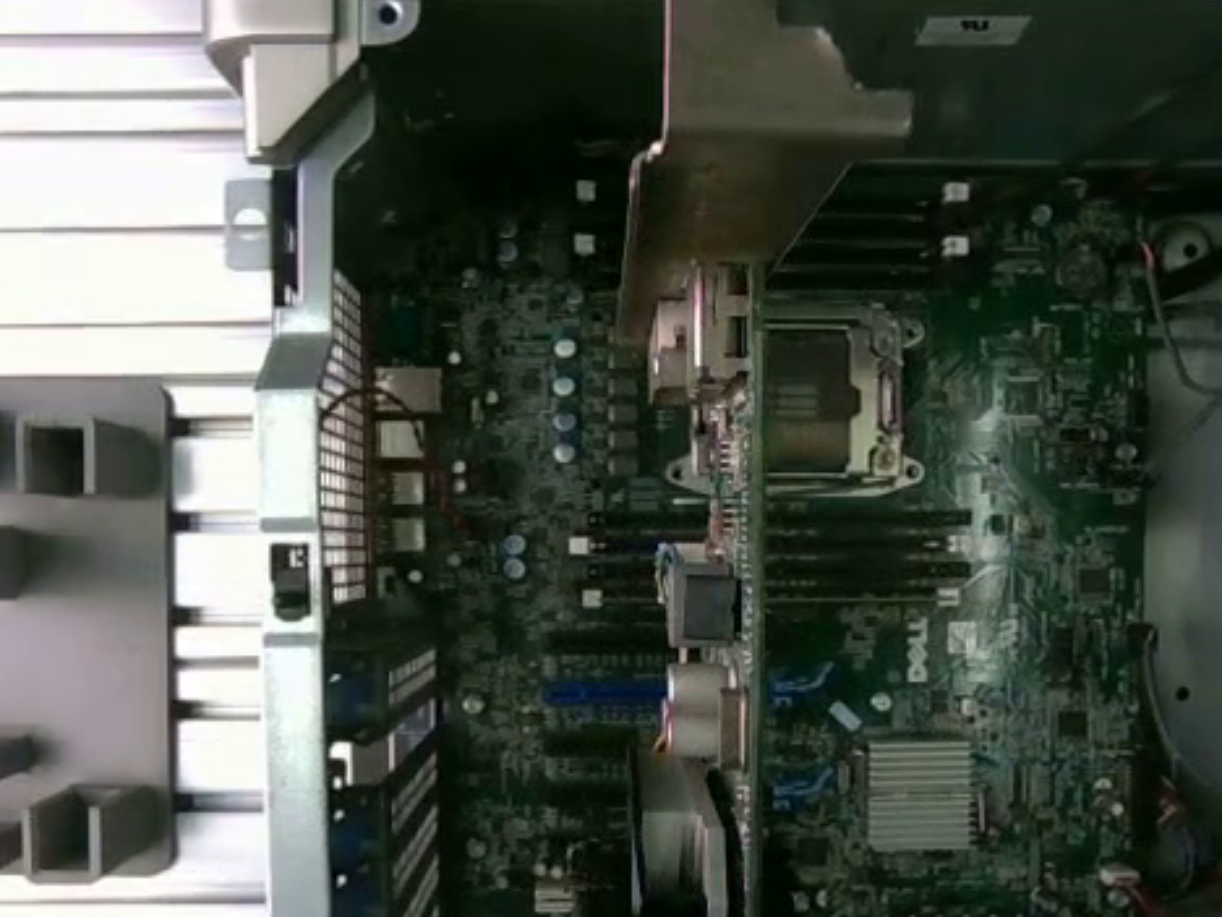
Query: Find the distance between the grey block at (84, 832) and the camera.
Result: Estimated at 41.3 centimetres.
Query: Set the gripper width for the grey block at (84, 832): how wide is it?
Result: That'd be about 4.9 centimetres.
